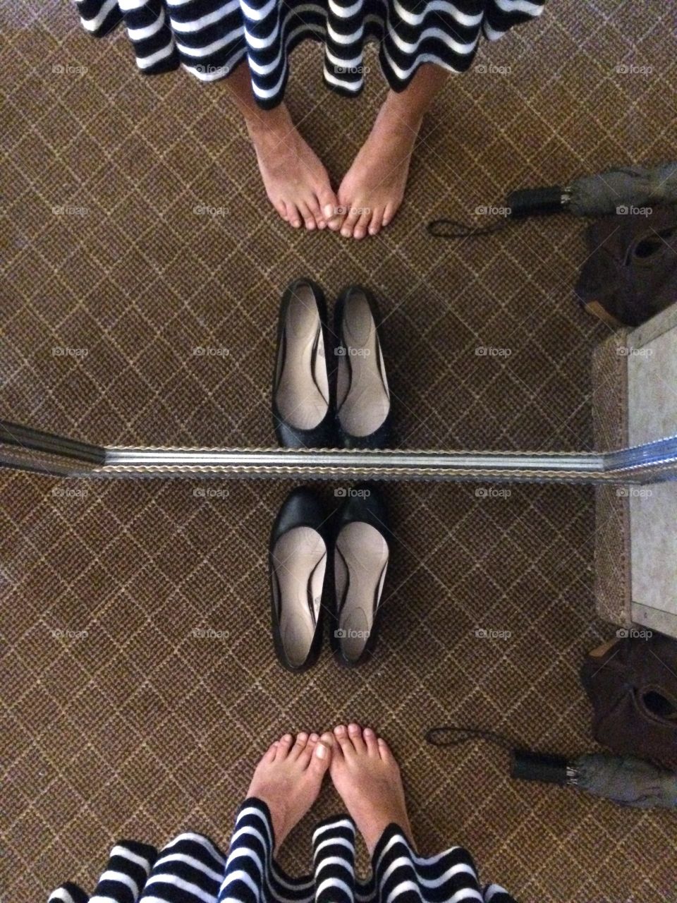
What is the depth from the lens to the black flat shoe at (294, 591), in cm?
107.7
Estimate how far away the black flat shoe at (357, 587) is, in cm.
107.9
